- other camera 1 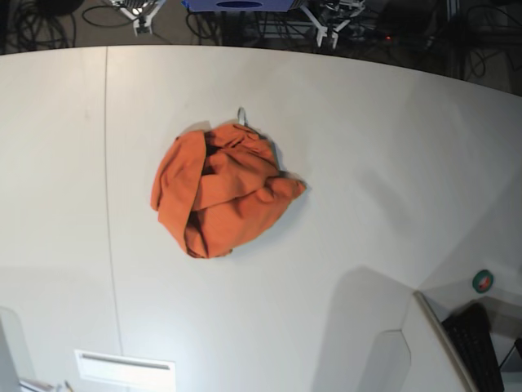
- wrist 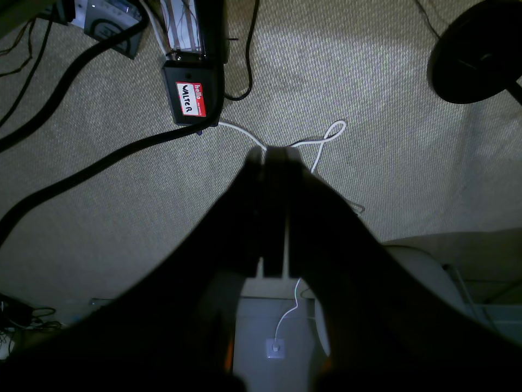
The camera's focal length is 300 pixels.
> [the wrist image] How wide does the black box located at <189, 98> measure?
about 10.7 cm
